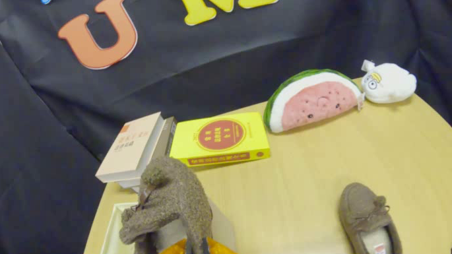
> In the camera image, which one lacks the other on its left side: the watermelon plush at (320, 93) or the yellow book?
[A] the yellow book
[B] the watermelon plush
A
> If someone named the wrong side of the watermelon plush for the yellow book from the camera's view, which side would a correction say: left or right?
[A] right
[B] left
B
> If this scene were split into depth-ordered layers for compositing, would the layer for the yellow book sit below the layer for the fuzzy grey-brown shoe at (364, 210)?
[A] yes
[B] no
A
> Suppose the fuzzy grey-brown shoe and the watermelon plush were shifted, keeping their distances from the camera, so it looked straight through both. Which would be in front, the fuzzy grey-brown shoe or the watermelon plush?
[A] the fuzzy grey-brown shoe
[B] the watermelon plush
A
